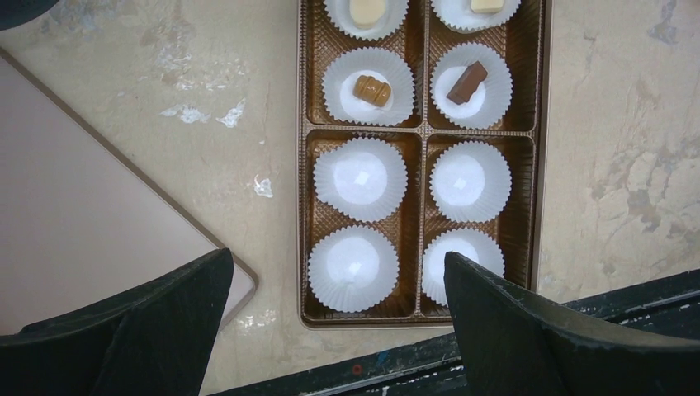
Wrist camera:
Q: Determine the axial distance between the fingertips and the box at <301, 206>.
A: The box at <301, 206> is 0.102 m ahead.
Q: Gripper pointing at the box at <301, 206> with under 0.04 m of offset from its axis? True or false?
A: False
